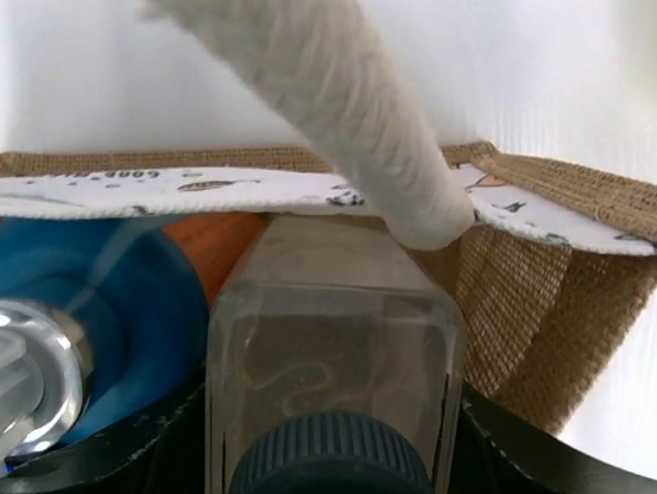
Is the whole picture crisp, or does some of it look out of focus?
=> Some of it looks blurry
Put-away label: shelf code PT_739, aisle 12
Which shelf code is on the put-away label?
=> PT_739
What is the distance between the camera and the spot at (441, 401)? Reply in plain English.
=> Looks like 102 mm.
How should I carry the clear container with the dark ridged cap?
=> Upright, with a steady, gentle grip
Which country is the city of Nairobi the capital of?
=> Nairobi is the capital of Kenya.
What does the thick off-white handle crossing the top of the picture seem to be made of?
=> It seems to be made of soft cord, probably cotton rope.
